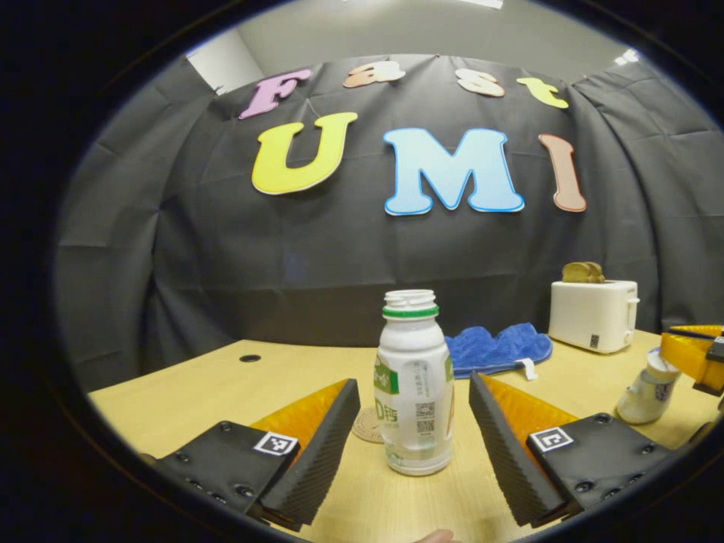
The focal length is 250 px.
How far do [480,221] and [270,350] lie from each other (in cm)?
69.1

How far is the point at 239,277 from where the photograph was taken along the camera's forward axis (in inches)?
26.35

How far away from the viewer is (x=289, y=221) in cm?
64.0

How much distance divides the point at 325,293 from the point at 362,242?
17.8 cm

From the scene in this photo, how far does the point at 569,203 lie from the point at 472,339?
21.91 inches

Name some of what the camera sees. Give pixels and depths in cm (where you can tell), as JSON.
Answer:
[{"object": "round coaster", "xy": [366, 425], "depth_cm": 25.1}, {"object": "uncapped white water bottle", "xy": [415, 385]}, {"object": "lid", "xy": [661, 366]}, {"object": "wooden table", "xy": [212, 392]}]

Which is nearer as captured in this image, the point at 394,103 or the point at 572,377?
the point at 572,377

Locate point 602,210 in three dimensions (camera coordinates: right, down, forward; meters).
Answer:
(0.766, -0.243, 0.467)

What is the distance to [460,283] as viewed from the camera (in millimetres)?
562

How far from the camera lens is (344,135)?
0.614 m

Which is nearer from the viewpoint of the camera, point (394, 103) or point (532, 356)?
point (532, 356)

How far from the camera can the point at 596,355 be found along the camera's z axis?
29.5cm

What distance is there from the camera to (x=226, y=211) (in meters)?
0.677

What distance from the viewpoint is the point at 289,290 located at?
25.34 inches

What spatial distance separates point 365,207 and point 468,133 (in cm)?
40.9

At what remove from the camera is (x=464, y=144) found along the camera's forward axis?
556 millimetres

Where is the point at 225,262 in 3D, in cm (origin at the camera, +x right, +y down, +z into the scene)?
(-43.7, -3.5, 67.7)

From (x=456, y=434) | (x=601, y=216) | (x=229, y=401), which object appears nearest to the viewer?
(x=456, y=434)
